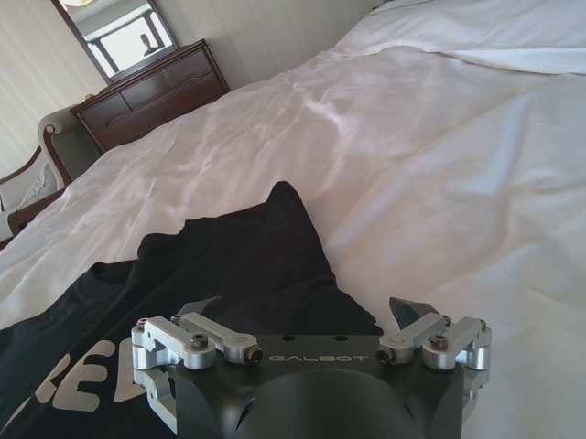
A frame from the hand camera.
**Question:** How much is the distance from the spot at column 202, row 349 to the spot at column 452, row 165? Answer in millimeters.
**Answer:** That's roughly 301mm.

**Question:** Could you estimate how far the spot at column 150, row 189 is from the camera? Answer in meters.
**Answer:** Its depth is about 0.707m.

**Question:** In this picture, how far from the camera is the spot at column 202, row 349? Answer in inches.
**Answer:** Around 4.7in.

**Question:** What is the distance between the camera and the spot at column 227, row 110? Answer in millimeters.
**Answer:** 1152mm or so.

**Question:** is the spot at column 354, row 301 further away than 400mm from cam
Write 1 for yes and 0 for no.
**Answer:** 0

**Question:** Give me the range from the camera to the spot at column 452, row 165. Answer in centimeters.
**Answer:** It's about 33.8cm away.

